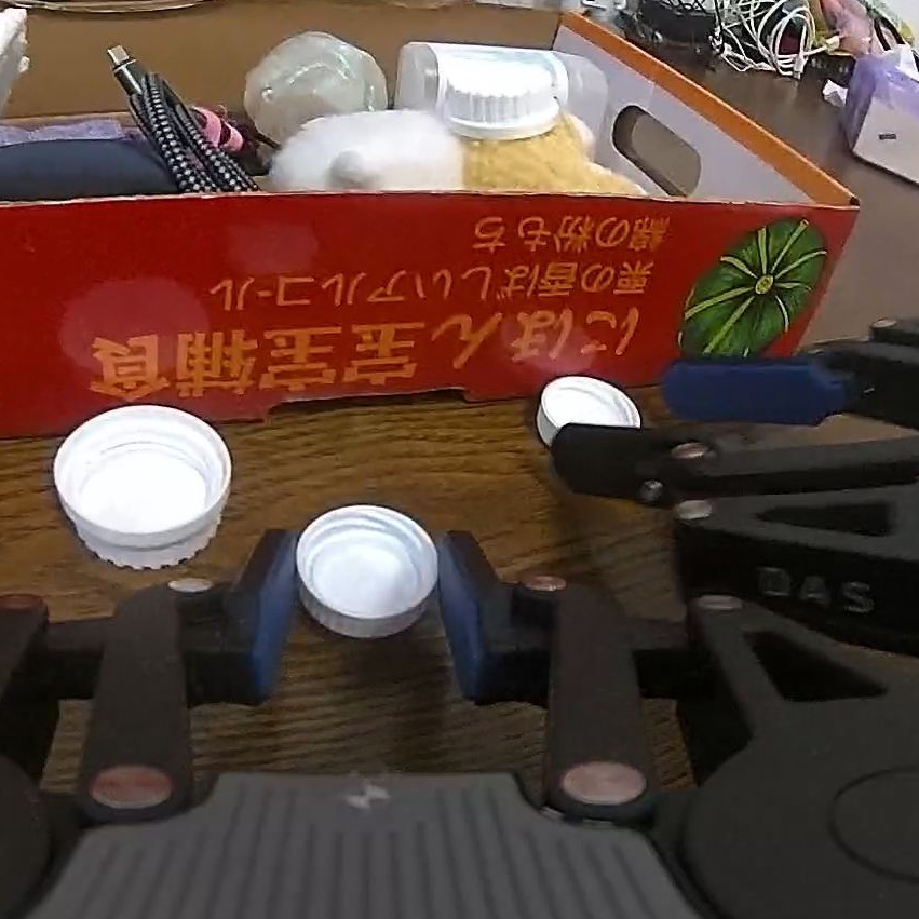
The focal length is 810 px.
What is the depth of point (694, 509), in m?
0.137
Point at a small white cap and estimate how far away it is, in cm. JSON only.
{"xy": [366, 569], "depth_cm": 15.5}
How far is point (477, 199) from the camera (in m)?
0.186
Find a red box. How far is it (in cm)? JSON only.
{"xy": [269, 320], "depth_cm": 19.3}
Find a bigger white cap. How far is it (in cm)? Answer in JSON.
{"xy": [142, 484], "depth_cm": 17.4}
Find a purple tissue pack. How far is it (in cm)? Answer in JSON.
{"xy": [914, 125], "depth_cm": 48.6}
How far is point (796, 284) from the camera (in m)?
0.240
